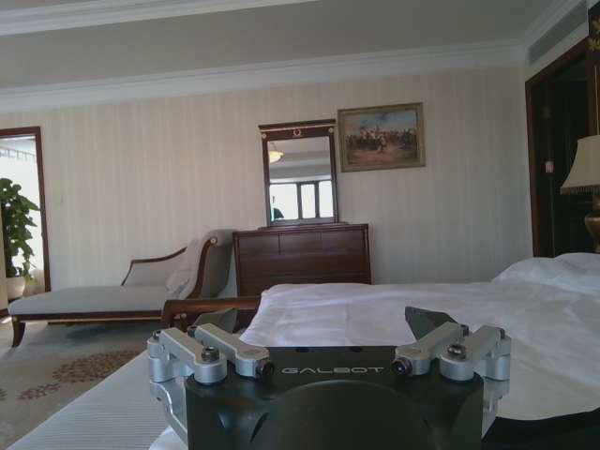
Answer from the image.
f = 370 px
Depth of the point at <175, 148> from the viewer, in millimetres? About 3708 millimetres.
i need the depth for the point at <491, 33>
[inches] About 127.1 inches.
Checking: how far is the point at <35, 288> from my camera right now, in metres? About 4.380 metres.
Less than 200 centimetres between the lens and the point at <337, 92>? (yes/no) No.
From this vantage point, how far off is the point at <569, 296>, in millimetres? About 1135 millimetres.
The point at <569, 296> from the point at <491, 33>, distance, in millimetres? About 2987 millimetres.
